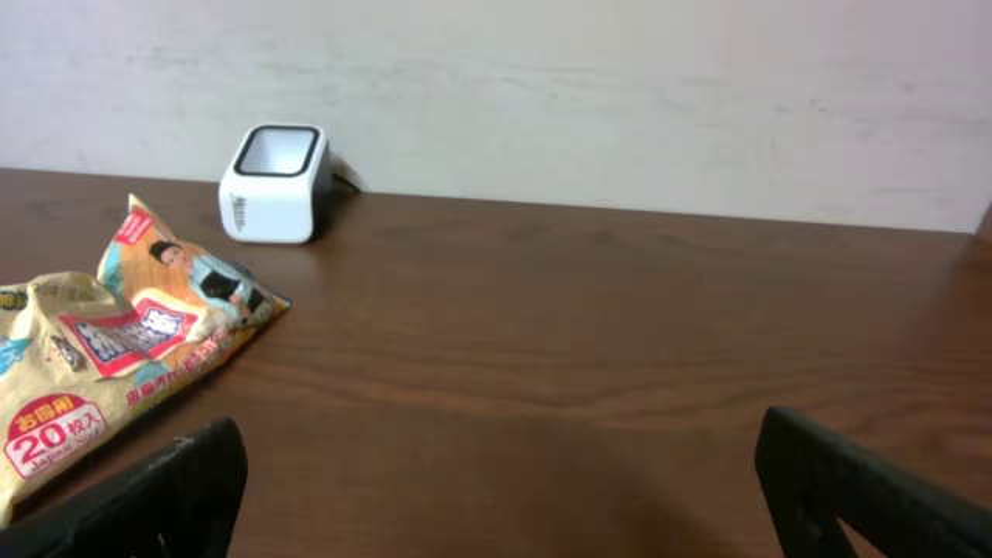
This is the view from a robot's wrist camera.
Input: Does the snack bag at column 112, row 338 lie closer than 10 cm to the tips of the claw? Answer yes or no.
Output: No.
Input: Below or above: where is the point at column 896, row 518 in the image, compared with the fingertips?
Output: Below.
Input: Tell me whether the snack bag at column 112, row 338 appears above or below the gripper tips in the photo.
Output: Above.
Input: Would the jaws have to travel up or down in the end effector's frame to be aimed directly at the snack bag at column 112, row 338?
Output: Down.
